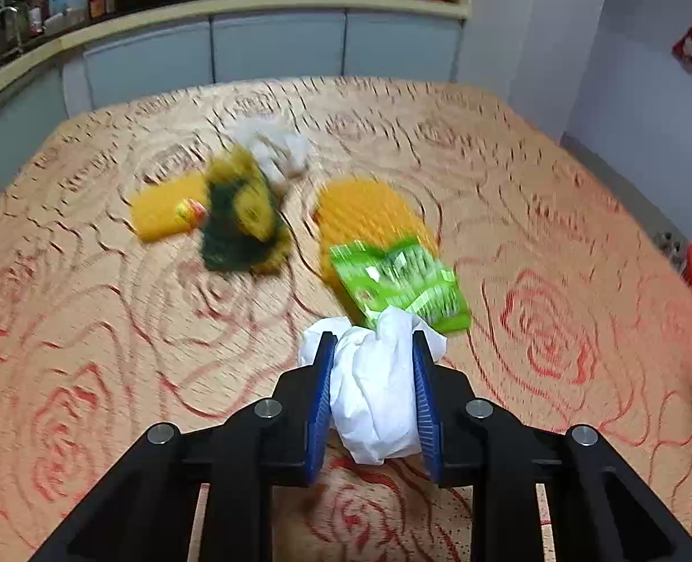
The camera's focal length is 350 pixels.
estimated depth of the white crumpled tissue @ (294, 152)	24.6 centimetres.
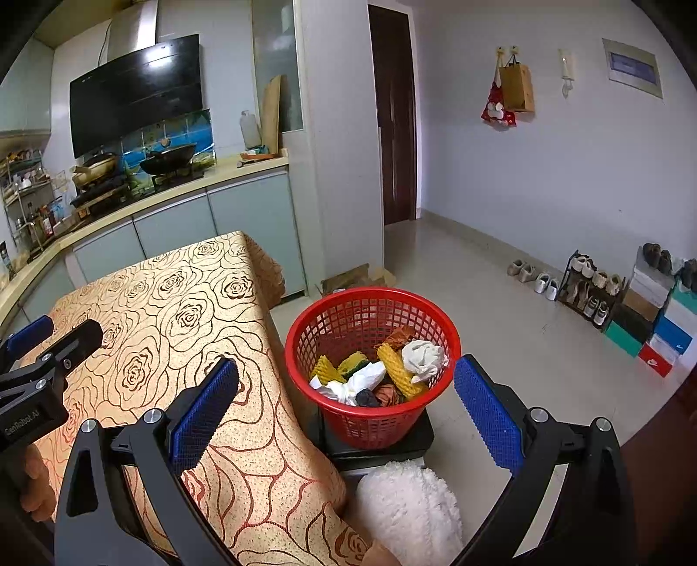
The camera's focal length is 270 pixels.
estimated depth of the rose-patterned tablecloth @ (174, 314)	36.2 centimetres.
